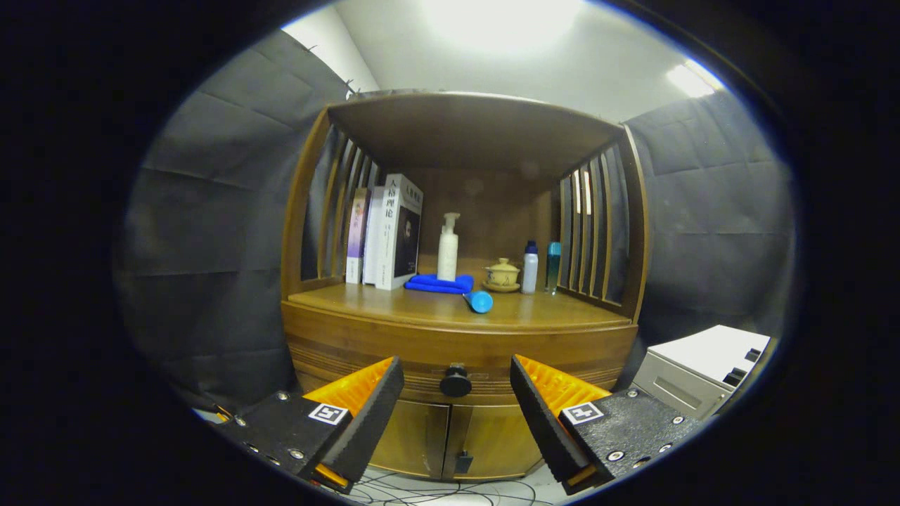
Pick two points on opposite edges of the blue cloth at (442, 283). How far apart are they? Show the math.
Actual size ≈ 14.1 cm
Edges: (405, 283), (473, 284)
Apparent size = √((473 − 405)² + (284 − 283)²) = 68 px
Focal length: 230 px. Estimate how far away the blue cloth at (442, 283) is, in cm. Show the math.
Distance = focal length × actual size / apparent size = 230 × 14.1 / 68 = 47.7 cm
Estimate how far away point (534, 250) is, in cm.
50.3
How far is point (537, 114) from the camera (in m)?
0.301
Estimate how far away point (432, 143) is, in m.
0.457
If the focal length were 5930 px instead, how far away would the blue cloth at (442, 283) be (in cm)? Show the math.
Distance = focal length × actual size / apparent size = 5930 × 14.1 / 68 = 1229.6 cm
